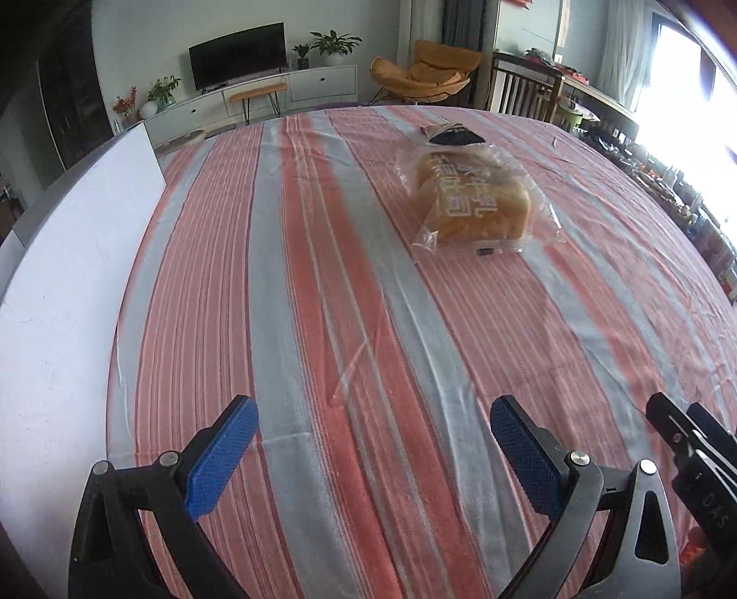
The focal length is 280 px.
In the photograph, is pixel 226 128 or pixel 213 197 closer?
pixel 213 197

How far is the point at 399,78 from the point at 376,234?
6.112ft

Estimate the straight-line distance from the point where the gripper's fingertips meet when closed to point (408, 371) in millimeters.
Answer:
21

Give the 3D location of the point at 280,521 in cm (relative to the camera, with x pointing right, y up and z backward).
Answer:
(-4.0, -8.9, -9.5)

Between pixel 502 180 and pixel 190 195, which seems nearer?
pixel 502 180

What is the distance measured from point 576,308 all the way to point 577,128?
872mm

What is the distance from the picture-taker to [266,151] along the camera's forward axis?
0.292 metres

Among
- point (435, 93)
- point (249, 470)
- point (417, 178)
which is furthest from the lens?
point (435, 93)

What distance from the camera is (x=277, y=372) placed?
0.448 feet

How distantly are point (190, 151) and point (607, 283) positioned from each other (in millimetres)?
572

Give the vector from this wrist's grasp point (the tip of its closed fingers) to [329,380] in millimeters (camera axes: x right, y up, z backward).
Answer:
(-20, 4, -4)

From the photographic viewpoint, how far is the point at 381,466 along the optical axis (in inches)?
4.40

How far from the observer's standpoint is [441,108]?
43.5 centimetres

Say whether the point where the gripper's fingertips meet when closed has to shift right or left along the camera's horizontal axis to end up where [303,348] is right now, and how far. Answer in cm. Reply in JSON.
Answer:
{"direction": "left", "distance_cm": 3.6}

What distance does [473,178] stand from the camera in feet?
0.528

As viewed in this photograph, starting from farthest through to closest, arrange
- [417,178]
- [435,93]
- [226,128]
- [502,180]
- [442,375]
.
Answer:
[226,128], [435,93], [417,178], [502,180], [442,375]

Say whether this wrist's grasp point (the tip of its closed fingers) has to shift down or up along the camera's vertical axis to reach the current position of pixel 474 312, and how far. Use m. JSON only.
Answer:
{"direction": "up", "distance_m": 0.037}

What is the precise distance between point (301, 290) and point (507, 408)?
128 mm

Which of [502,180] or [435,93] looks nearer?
[502,180]

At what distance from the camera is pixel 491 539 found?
89 millimetres

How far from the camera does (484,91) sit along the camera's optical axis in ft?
5.399

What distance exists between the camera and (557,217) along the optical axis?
225 mm

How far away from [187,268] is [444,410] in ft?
0.651

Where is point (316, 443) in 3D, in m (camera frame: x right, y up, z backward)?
(-0.025, -0.057, -0.117)

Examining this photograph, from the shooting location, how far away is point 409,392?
132 millimetres

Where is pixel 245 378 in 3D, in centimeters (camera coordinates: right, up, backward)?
(-6.5, -3.2, -13.4)

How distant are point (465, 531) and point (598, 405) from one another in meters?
0.106
